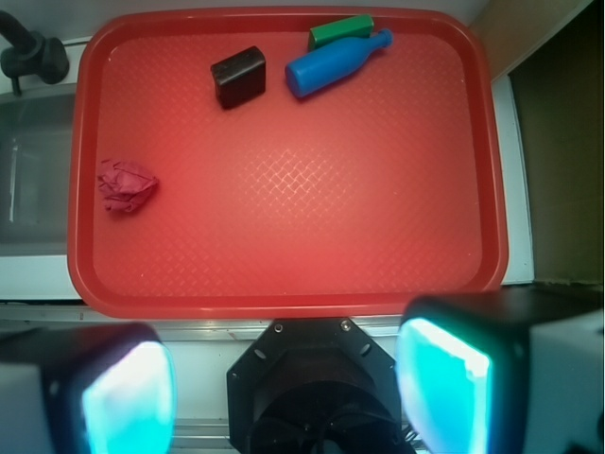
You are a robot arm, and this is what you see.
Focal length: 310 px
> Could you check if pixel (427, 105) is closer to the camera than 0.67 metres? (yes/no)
Yes
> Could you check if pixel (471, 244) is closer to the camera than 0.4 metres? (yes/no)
Yes
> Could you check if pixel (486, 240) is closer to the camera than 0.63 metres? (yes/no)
Yes
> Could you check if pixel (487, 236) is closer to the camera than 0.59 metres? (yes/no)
Yes
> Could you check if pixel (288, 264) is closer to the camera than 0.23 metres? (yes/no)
No
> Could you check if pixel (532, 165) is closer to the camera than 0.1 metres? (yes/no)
No
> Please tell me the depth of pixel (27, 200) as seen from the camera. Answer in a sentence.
Relative to the camera, pixel (27, 200) sits at a depth of 0.292 metres.
